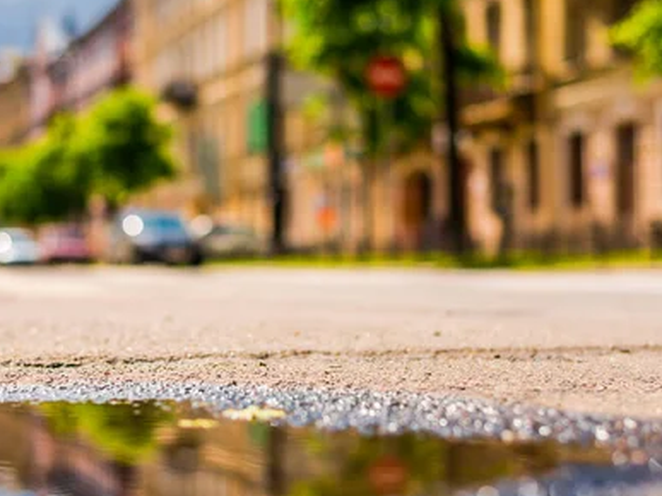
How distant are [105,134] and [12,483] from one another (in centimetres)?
6445

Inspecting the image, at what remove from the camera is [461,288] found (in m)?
21.7

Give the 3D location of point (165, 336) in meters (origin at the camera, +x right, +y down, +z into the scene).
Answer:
(-1.17, 0.62, 10.79)

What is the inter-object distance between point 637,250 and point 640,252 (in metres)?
2.04

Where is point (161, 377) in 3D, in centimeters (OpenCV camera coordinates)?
(-82, 63, 748)

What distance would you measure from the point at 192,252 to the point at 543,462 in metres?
39.1

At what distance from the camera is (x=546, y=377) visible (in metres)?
7.38

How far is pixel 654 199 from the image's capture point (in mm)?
36140

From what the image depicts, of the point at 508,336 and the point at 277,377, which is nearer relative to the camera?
the point at 277,377

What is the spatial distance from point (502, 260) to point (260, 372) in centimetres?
2483

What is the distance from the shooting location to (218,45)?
7327 cm

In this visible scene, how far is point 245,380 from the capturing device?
7246mm

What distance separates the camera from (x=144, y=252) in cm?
4427

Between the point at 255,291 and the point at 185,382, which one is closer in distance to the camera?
the point at 185,382

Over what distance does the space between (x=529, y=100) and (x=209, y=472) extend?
3846 cm

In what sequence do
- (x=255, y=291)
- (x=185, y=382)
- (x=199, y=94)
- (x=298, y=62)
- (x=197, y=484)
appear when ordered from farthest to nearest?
(x=199, y=94), (x=298, y=62), (x=255, y=291), (x=185, y=382), (x=197, y=484)

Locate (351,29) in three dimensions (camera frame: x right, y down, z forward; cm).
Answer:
(48, -507, 3581)

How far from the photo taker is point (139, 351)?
30.3ft

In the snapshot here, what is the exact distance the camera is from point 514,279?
996 inches

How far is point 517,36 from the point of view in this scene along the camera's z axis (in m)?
43.5

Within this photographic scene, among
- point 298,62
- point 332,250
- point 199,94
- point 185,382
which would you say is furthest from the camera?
point 199,94

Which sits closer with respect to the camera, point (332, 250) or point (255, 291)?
point (255, 291)

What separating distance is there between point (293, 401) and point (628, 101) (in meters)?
32.0
